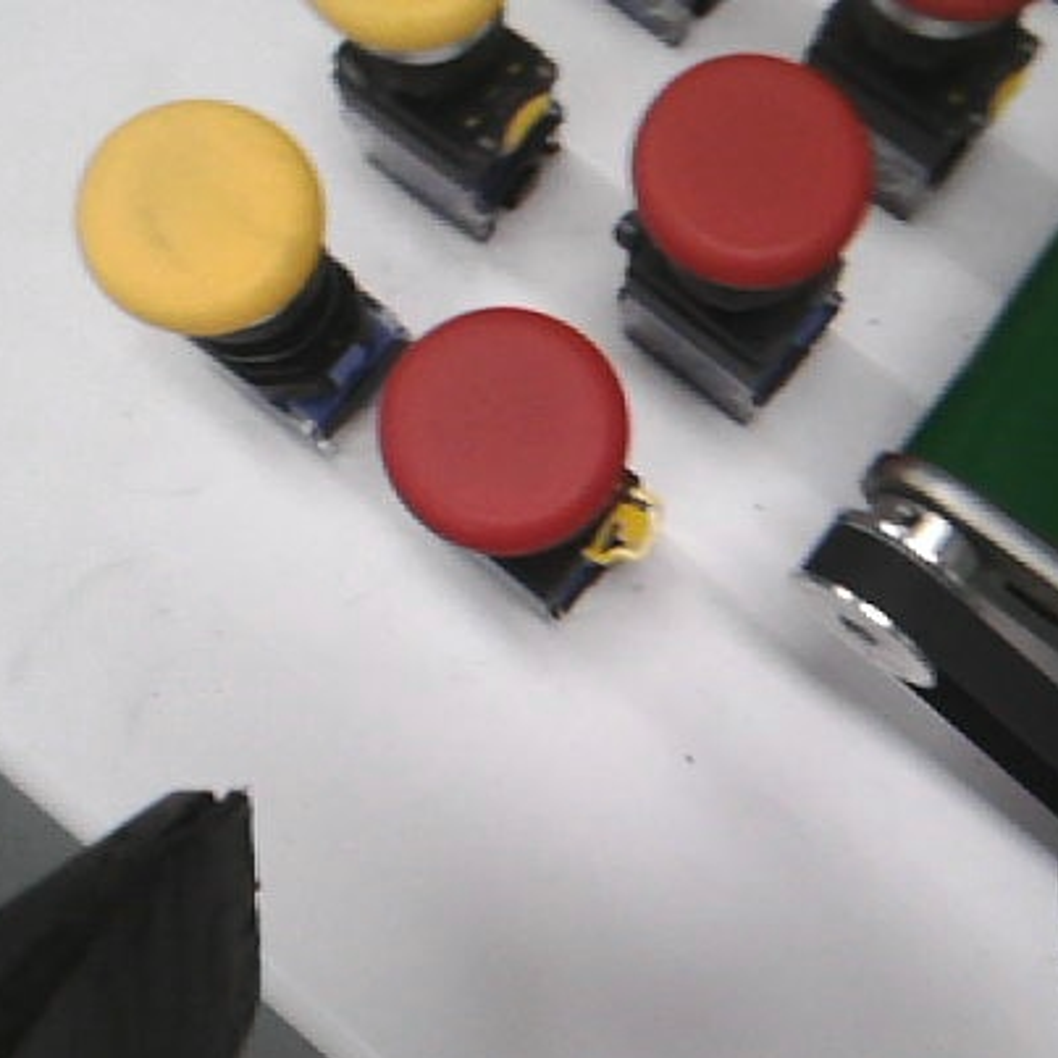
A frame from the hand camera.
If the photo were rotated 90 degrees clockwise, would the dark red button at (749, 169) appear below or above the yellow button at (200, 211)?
below
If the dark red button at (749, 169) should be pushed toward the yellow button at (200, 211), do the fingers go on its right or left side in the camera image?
right
